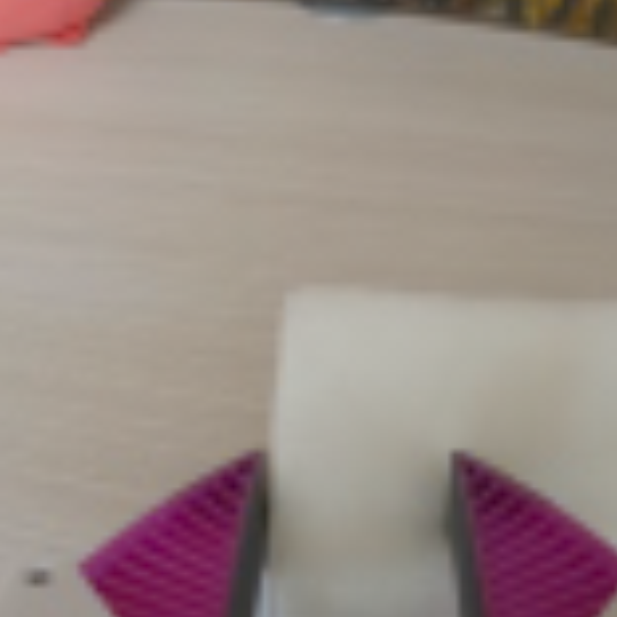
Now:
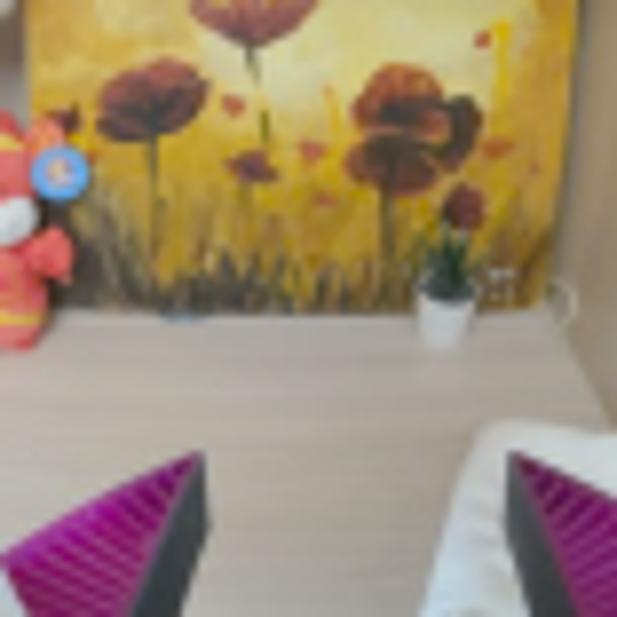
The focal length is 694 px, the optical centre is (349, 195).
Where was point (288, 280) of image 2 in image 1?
out of view
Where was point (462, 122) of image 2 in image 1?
out of view
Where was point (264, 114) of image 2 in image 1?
out of view
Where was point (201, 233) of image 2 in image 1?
out of view
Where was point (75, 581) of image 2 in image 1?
on the gripper
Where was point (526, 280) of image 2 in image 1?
out of view
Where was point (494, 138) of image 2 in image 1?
out of view
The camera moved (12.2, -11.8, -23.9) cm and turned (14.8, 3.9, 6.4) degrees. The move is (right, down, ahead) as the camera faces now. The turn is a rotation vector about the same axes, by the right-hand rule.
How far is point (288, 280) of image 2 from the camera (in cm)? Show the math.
Same point in image 1: out of view, so can't triangulate
Estimated depth ≈ 64.5 cm
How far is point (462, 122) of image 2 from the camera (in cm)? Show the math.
Same point in image 1: out of view, so can't triangulate
Estimated depth ≈ 61.2 cm
